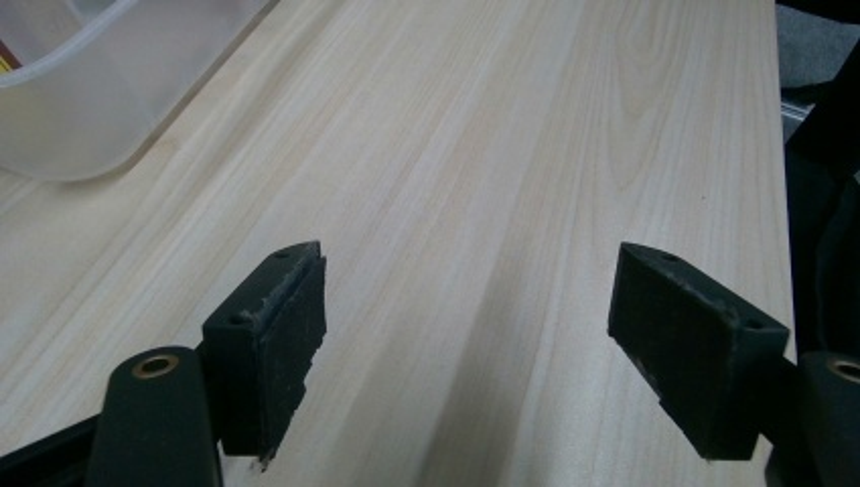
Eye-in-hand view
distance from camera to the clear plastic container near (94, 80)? roughly 0.126 m
